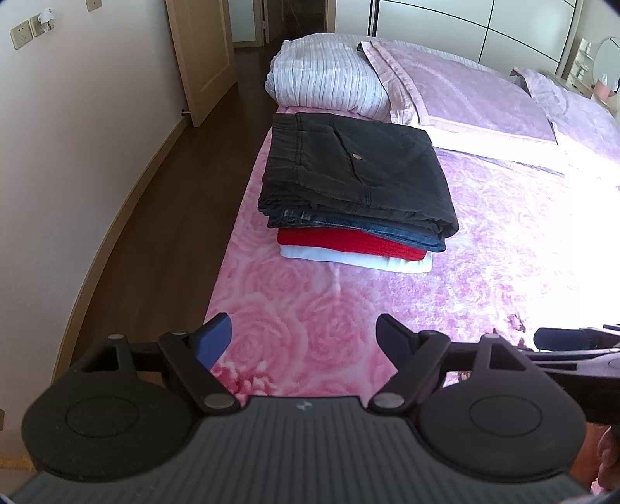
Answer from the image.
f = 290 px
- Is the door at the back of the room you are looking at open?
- Yes, it's open.
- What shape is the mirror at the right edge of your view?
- Round or oval.
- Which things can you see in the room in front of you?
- A bed, pillows, folded clothes, a door, a mirror and wall outlets.
- What's the camera depth reading for the white striped pillow at <326, 85>, in cm?
- 71.8 centimeters
- Please report the distance between the lens and the spot at <461, 97>. In cm, please.
- 66.5 centimeters
- Check which of the surface at <150, 283> and the red garment at <349, 240> is farther from the camera.
- the surface at <150, 283>
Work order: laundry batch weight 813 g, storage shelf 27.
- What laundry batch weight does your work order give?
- The work order gives a laundry batch weight of 813 g.
- Going by depth from the camera, is the dark wooden floor at <155, 217> the nearer one relative to the pink rose-patterned blanket at <295, 310>? (Y/N)
- N
